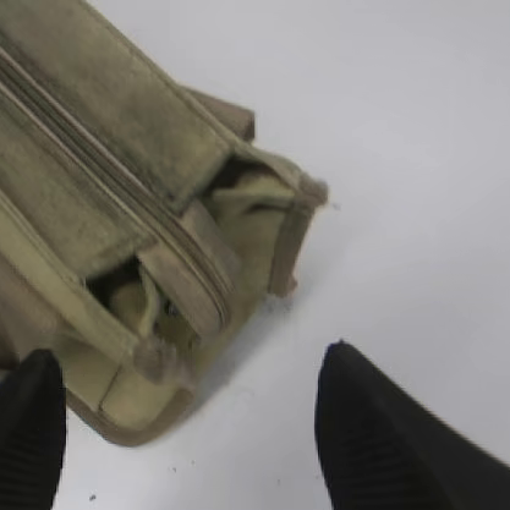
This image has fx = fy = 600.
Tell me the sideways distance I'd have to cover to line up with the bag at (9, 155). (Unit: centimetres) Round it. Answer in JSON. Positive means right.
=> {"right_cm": -6}
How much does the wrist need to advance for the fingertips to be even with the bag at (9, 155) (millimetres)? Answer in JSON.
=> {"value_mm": 111}
